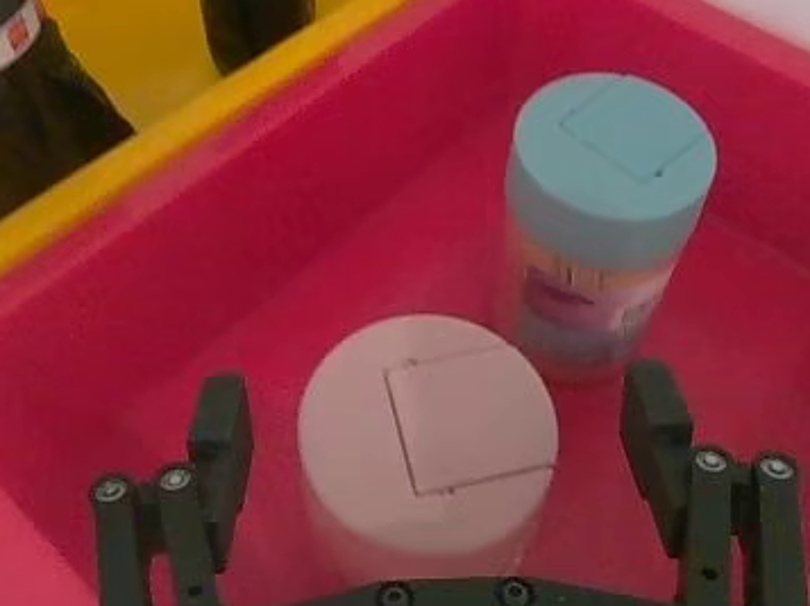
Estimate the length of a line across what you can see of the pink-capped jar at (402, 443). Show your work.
Physical size ~ 4.8 cm
Opposite edges: (298, 446), (556, 439)
Apparent size = sqrt((556 - 298)**2 + (446 - 439)**2) = 258 px
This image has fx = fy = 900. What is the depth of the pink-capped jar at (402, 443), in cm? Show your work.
Distance from the camera = focal length * physical size / apparent size = 900 * 4.8 / 258 = 16.7 cm
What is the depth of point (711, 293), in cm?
28.2
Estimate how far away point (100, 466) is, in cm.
24.5
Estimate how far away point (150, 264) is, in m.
0.227
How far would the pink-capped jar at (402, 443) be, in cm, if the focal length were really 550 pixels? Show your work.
Distance from the camera = focal length * physical size / apparent size = 550 * 4.8 / 258 = 10.2 cm
